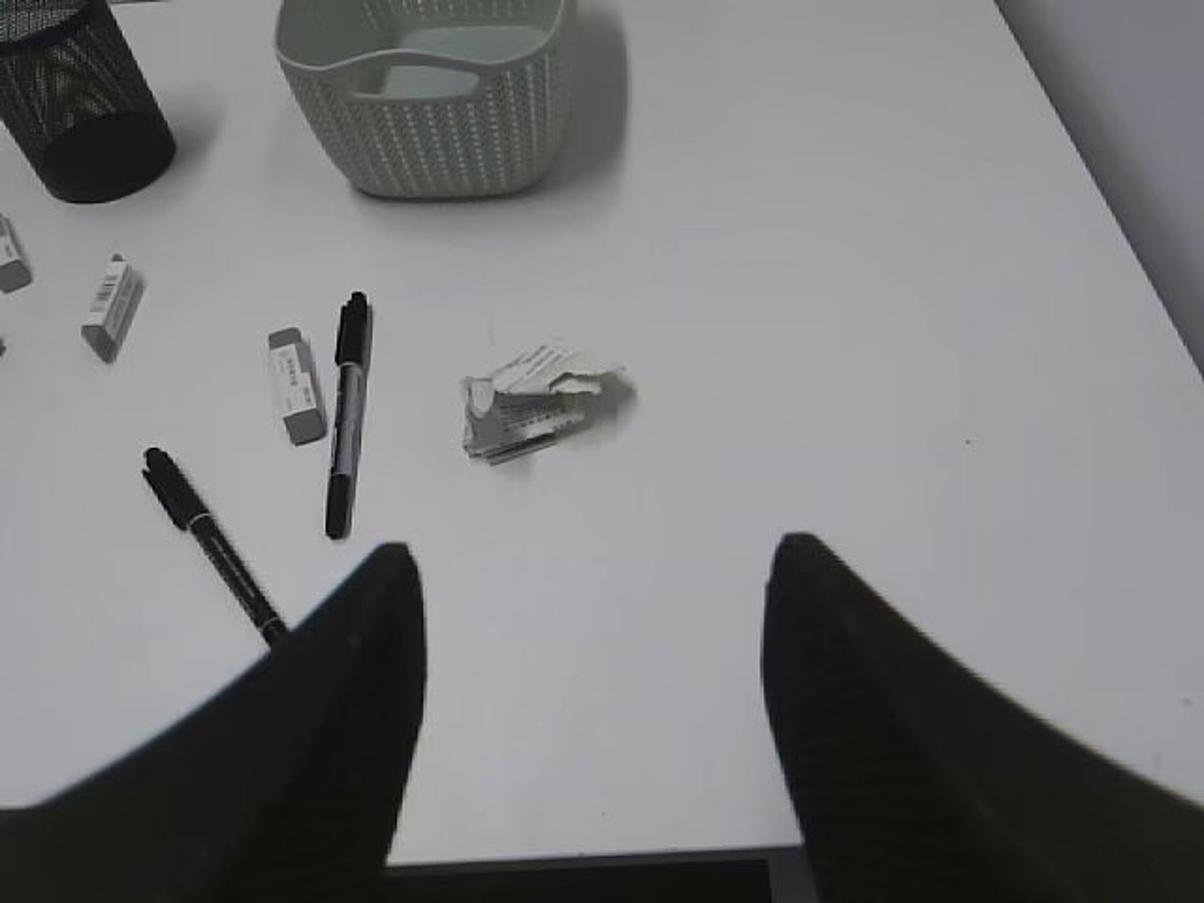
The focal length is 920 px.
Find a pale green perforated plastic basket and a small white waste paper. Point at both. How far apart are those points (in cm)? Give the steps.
Pale green perforated plastic basket: pixel (433, 98), depth ≈ 45.0 cm
Small white waste paper: pixel (529, 403), depth ≈ 40.9 cm
Difference across the image ≈ 15.7 cm
Depth difference = 45.0 - 40.9 = 4.1 cm
Distance = √(difference across the image² + depth difference²) = √(15.7² + 4.1²) = 16.2 cm
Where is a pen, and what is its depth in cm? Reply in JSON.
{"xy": [358, 315], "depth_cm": 45.6}
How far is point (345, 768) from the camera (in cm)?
8.8
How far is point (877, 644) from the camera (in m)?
0.090
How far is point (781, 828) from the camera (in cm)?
30.9
